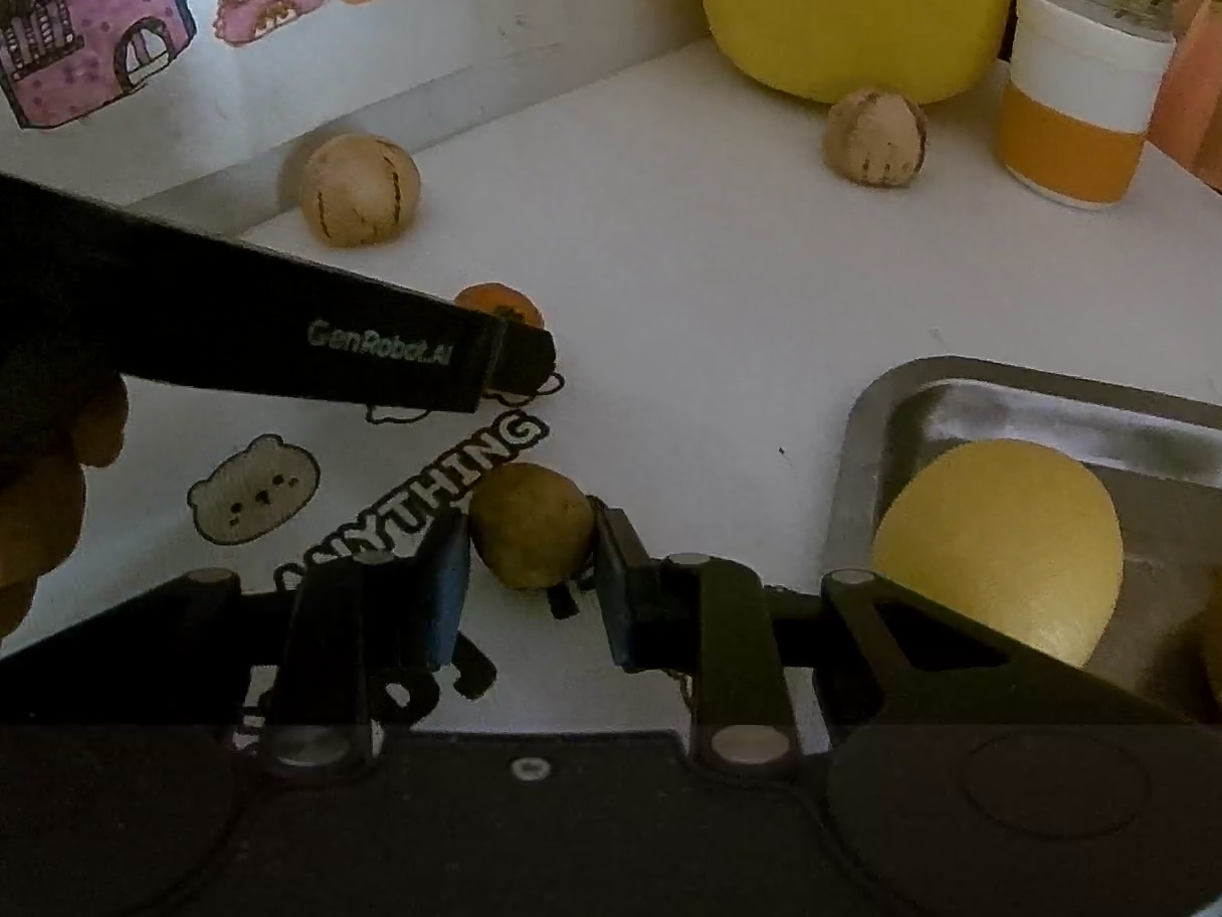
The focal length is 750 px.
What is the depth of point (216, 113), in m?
0.25
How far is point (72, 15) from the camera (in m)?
0.20
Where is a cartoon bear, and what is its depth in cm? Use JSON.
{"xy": [252, 491], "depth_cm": 19.5}
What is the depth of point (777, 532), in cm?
17.6
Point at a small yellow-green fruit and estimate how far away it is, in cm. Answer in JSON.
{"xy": [534, 526], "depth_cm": 13.2}
